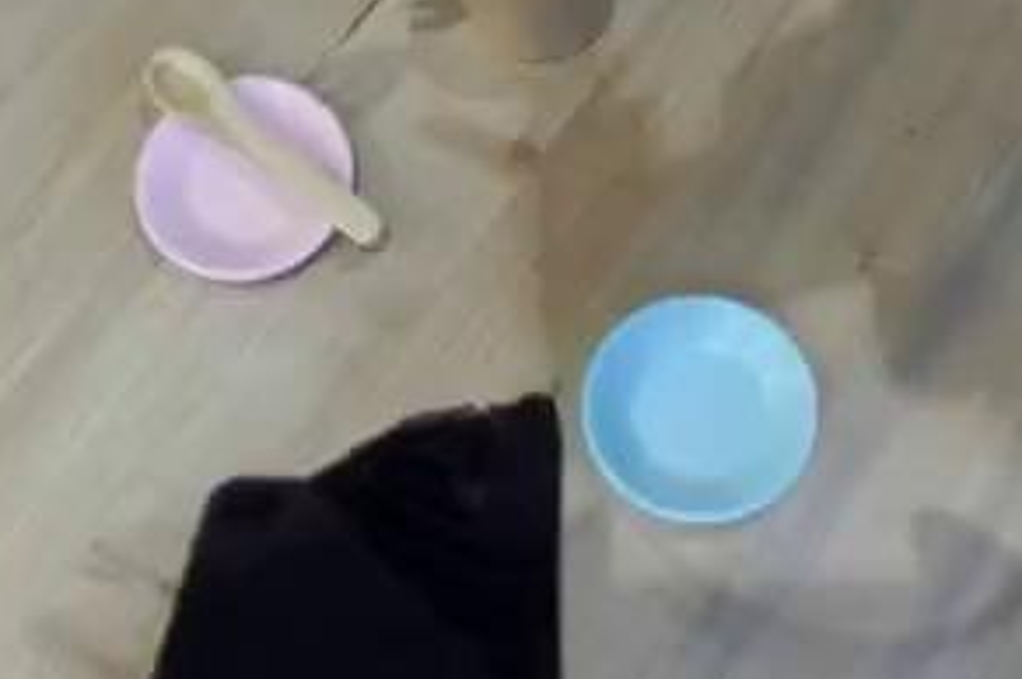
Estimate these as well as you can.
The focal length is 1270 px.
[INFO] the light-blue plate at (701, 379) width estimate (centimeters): 7.9
